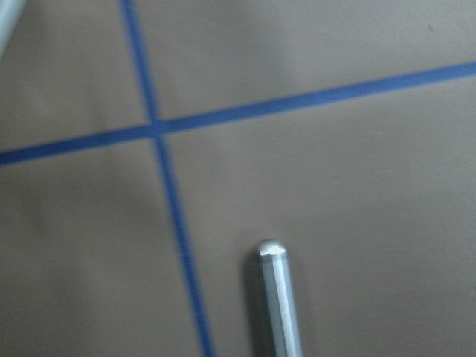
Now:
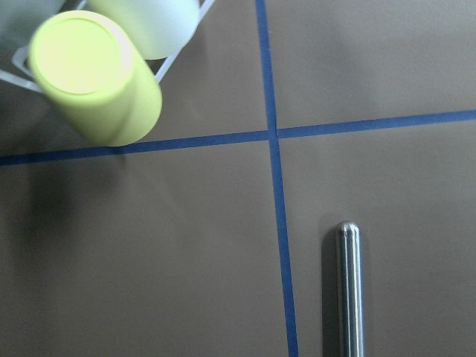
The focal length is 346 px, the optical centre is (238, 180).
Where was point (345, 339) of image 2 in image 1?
out of view
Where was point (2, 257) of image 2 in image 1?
out of view
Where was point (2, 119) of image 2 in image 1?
out of view
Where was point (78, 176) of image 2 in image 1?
out of view
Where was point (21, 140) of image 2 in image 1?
out of view
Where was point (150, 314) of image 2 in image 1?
out of view
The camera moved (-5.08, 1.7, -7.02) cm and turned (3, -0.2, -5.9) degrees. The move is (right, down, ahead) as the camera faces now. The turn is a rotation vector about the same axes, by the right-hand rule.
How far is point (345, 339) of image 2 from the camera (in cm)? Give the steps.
Same point in image 1: out of view, so can't triangulate
Depth by eye ≈ 34.8 cm
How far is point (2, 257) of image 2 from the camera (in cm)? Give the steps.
Same point in image 1: out of view, so can't triangulate
Depth by eye ≈ 37.0 cm
